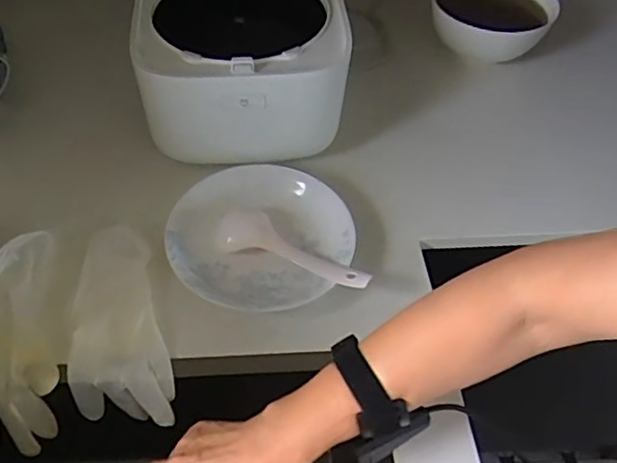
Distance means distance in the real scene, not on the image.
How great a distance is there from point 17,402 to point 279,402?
0.28 metres

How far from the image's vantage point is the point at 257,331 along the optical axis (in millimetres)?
612

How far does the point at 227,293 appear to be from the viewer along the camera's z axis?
23.12 inches

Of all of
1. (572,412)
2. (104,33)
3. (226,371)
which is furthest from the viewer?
(572,412)

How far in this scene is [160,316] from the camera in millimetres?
598

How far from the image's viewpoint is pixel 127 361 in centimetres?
54.1

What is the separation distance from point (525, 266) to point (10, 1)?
3.344ft

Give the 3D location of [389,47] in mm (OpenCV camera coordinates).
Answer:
(126, -289, 920)

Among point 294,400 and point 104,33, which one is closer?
point 294,400

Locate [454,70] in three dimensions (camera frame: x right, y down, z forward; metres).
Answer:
(0.231, -0.255, 0.939)

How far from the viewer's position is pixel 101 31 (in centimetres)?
104.3

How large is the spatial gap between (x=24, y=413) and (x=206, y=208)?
27.9 cm

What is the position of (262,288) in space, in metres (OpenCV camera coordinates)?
(-0.050, 0.061, 0.611)

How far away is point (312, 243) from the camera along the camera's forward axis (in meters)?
0.64

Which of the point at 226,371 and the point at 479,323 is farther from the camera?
the point at 226,371

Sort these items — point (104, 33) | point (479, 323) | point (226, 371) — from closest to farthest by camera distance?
1. point (479, 323)
2. point (226, 371)
3. point (104, 33)

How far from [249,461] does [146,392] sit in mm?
181

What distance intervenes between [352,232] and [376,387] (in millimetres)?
250

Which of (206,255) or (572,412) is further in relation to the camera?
(572,412)

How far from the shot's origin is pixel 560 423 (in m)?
1.46

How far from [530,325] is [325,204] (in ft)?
1.02

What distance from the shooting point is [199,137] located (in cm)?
66.9

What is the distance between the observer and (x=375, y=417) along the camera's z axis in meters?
0.41
